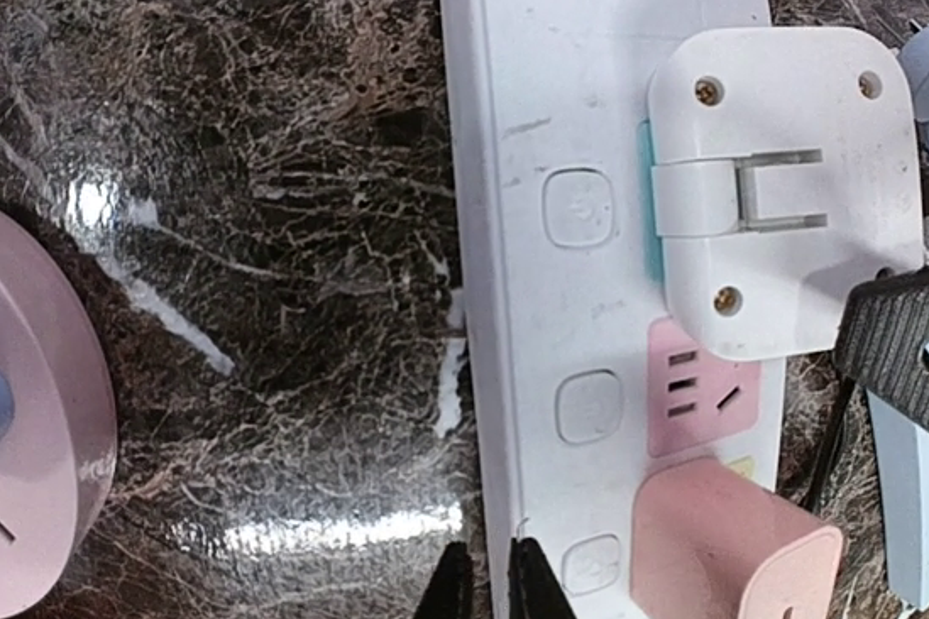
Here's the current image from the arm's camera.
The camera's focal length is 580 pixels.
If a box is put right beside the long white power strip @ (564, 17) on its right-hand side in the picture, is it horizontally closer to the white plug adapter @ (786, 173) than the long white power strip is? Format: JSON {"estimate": "yes"}
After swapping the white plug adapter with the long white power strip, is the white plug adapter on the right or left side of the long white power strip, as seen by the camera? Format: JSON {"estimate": "left"}
